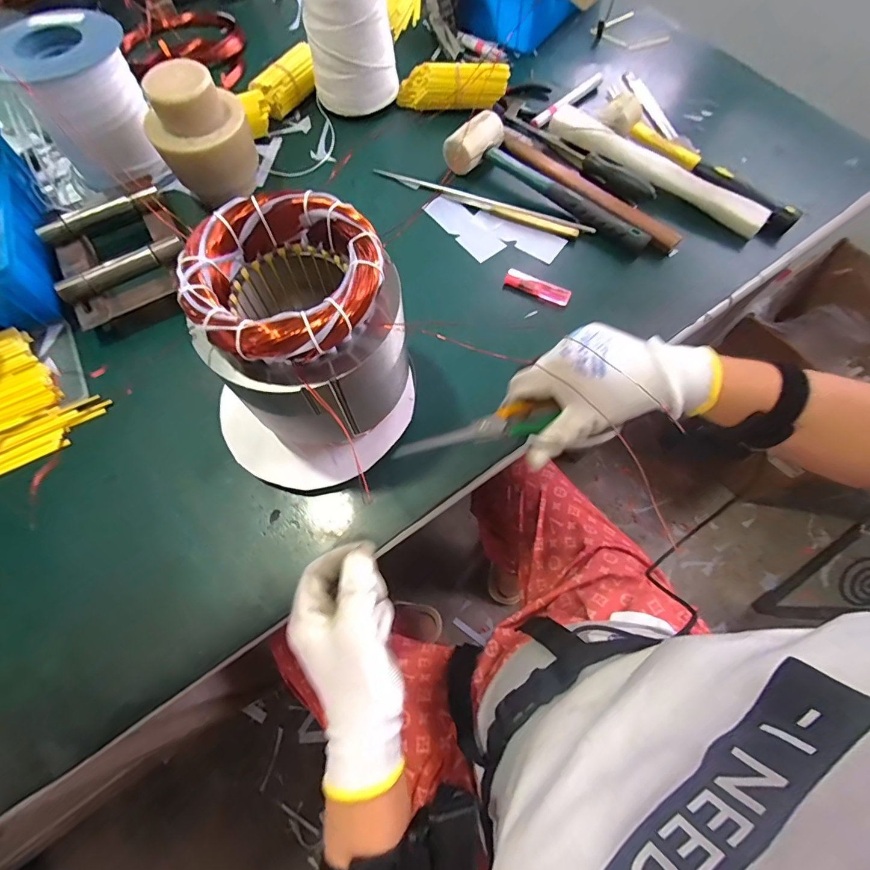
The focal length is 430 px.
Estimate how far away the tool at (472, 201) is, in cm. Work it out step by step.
Edge pixels: (373, 170), (590, 233)
Real size across the view ~ 29.1 cm
Size in pixels = sqrt((590 - 373)**2 + (233 - 170)**2) = 226 px
Distance from the camera = focal length * real size / size in pixels = 430 * 29.1 / 226 = 55.4 cm
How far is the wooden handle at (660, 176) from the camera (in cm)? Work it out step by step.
Edge pixels: (554, 114), (762, 227)
Real size across the view ~ 30.0 cm
Size in pixels = sqrt((762 - 554)**2 + (227 - 114)**2) = 237 px
Distance from the camera = focal length * real size / size in pixels = 430 * 30.0 / 237 = 54.4 cm
